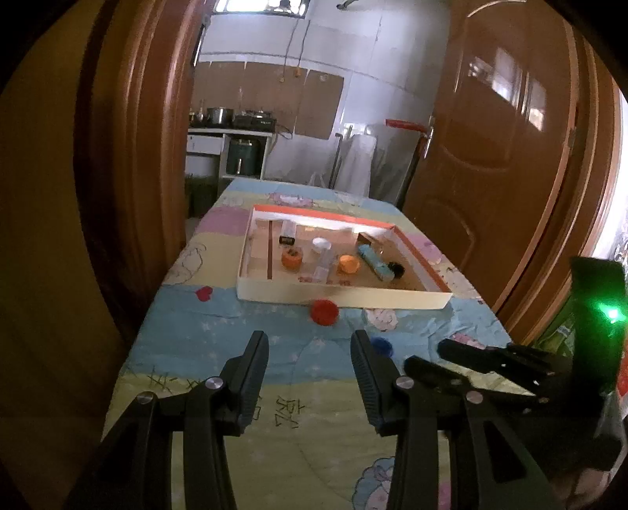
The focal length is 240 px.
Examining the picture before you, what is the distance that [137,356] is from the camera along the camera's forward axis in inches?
6.73

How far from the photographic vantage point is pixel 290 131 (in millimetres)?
1899

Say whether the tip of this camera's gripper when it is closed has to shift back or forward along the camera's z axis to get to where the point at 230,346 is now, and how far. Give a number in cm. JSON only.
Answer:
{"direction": "forward", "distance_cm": 8.3}

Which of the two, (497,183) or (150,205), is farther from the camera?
(497,183)

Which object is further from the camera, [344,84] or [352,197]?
[344,84]

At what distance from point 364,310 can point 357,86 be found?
229.7 centimetres

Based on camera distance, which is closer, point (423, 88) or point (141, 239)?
point (141, 239)

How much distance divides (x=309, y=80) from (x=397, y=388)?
2.369 meters

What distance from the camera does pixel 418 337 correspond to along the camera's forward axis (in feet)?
0.901

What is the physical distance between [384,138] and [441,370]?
221.3 centimetres

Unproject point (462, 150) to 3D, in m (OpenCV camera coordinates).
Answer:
(0.633, -0.520, 0.767)

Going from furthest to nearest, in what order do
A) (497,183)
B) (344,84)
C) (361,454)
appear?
1. (344,84)
2. (497,183)
3. (361,454)

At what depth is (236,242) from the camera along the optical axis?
1.191 ft

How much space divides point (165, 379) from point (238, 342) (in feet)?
0.264

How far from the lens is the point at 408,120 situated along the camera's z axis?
192.5 cm

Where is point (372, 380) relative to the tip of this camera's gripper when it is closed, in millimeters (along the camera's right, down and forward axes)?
(23, 5, -48)

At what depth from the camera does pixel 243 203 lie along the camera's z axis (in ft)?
1.699

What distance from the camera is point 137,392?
0.473ft

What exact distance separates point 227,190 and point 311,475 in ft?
2.062

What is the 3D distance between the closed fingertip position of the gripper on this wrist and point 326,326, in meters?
0.136

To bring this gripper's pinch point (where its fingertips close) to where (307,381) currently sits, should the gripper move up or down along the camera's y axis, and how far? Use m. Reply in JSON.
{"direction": "down", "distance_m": 0.062}

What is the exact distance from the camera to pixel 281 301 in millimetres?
275

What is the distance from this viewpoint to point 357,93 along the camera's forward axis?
5.737 ft

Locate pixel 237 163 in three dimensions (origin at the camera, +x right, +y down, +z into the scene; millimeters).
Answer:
(-570, -861, 1664)

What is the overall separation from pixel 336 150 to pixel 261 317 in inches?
86.20

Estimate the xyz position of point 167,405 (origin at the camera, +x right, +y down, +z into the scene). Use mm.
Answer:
(-52, 47, 66)

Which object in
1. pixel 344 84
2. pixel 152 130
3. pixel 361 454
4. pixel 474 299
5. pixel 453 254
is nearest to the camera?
pixel 361 454
